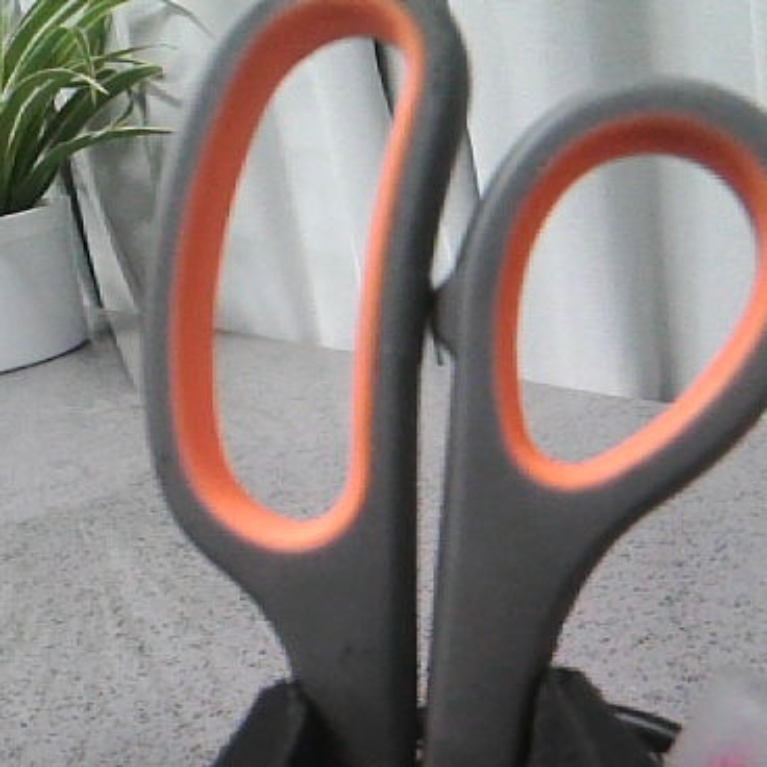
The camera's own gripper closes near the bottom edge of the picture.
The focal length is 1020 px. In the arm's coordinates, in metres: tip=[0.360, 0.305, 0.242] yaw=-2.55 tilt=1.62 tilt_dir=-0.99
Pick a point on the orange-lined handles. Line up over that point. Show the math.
Orange-lined handles: pixel (374, 522)
Going straight down, the gripper lands at: (430, 755)
Offset right in the image ≈ 0.001 m
Offset up in the image ≈ -0.011 m, ignoring height (the point only appears above the landing spot because of the viewpoint)
Image right, in the arm's axes = (cos(yaw), sin(yaw)) = (cos(-2.55), sin(-2.55)) = (-0.830, -0.558)
Image up, in the arm's axes = (-sin(yaw), cos(yaw)) = (0.558, -0.830)
Move = offset right · image right + offset up · image up = 0.001 · (-0.830, -0.558) + (-0.011) · (0.558, -0.830) = (-0.007, 0.009) m
New position = tip + move = (0.360, 0.305) + (-0.007, 0.009) = (0.353, 0.314) m
Distance to move = √((-0.007)² + 0.009²) = 0.011 m
Already lined up (within 0.02 m)? 0.011 < 0.02, so yes
